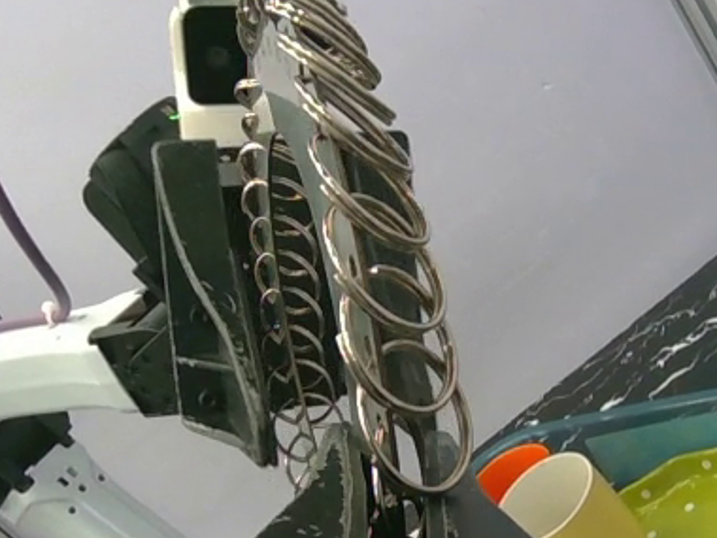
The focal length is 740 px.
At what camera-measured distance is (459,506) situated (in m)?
0.098

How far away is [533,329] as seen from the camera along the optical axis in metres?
0.913

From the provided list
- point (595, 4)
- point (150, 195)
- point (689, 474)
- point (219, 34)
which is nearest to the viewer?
point (219, 34)

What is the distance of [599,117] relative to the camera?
0.883 meters

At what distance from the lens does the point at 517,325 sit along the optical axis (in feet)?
2.984

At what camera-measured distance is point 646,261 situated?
0.918 m

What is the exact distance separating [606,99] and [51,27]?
61.2cm

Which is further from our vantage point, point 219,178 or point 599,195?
point 599,195

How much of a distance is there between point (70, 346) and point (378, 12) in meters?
0.551

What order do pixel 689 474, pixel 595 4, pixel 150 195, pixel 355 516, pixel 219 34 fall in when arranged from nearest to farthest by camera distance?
1. pixel 355 516
2. pixel 219 34
3. pixel 150 195
4. pixel 689 474
5. pixel 595 4

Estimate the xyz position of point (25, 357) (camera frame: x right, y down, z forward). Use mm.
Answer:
(-200, 54, 455)

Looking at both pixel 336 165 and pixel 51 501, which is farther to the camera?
pixel 51 501

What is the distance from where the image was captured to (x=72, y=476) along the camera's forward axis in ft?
1.825

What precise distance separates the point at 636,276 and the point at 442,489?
884mm

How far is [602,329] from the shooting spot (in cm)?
90.5

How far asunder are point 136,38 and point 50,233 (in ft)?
0.742

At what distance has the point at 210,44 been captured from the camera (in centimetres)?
27.9

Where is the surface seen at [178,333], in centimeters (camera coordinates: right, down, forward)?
(-6.4, 2.3, 26.9)

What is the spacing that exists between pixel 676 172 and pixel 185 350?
79.6 centimetres

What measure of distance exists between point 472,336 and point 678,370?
10.27 inches

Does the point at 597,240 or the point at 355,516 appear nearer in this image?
the point at 355,516

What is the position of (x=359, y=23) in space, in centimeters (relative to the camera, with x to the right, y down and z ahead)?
(0.3, -26.5, 83.5)

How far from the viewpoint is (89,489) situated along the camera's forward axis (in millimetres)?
559
